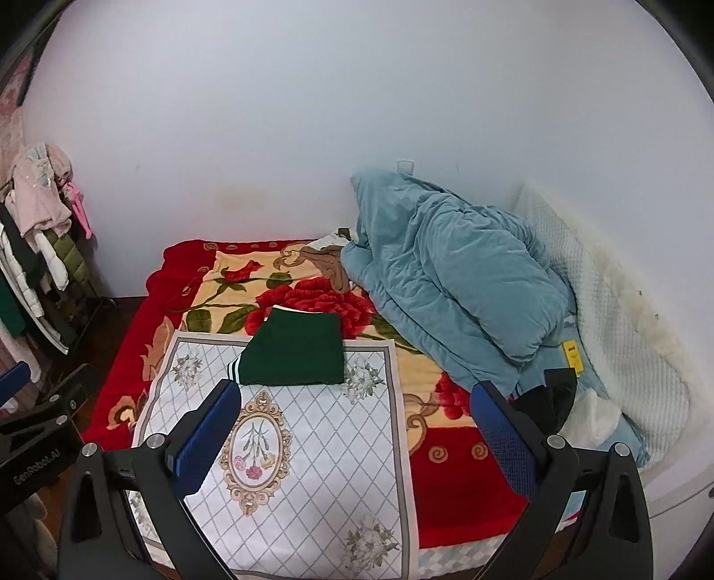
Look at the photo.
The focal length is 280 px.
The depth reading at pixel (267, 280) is 120.3 centimetres.
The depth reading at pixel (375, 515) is 54.6 centimetres.
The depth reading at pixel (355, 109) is 96.8 centimetres.
